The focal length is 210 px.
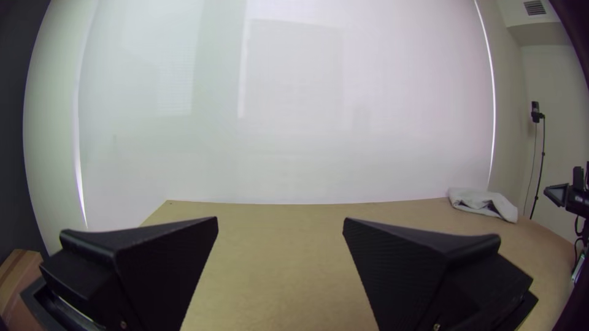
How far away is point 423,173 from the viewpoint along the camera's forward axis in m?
0.62

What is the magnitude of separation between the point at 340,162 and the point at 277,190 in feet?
0.63

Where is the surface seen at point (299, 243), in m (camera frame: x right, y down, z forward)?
(0.034, 0.140, 0.379)

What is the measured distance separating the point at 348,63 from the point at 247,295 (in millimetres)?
599

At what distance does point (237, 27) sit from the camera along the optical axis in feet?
1.57

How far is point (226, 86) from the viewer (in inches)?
20.06

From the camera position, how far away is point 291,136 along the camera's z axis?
556 millimetres

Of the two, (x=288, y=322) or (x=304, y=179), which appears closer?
(x=288, y=322)

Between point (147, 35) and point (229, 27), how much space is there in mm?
258

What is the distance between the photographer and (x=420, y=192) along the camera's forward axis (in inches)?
24.67

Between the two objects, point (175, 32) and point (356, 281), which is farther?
point (175, 32)

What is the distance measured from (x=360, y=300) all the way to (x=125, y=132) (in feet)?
2.22

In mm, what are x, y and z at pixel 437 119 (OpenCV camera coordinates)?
(562, -176, 595)

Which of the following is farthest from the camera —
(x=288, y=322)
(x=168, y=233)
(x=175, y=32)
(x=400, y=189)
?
(x=400, y=189)

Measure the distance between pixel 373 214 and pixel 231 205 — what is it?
38.0 cm

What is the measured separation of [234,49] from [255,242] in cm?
47.5

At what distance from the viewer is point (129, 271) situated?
40mm

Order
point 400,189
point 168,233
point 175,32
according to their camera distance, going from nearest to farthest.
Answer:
point 168,233, point 175,32, point 400,189

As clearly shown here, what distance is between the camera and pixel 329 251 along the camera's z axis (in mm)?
351

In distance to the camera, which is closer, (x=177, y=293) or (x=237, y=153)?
(x=177, y=293)

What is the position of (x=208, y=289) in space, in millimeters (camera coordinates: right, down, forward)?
(-98, 164, 239)

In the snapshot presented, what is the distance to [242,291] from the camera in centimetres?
24.5

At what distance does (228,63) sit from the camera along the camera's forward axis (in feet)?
1.63
